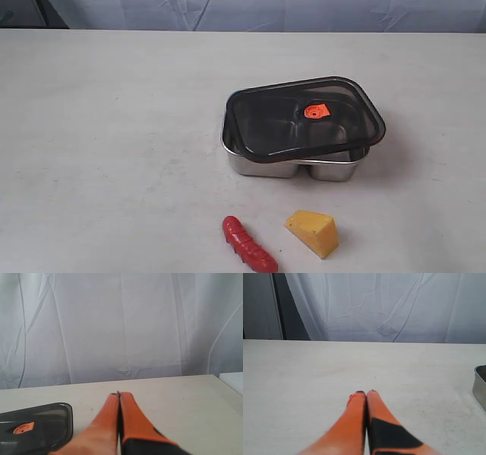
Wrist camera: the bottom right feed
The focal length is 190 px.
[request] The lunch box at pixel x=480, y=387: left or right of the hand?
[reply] To grasp the lunch box at pixel x=480, y=387, the jaws have to slide right.
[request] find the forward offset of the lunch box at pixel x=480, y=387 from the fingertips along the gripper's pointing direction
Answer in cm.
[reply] Projected onto the approach axis, the distance from the fingertips to the lunch box at pixel x=480, y=387 comes to 25.7 centimetres.
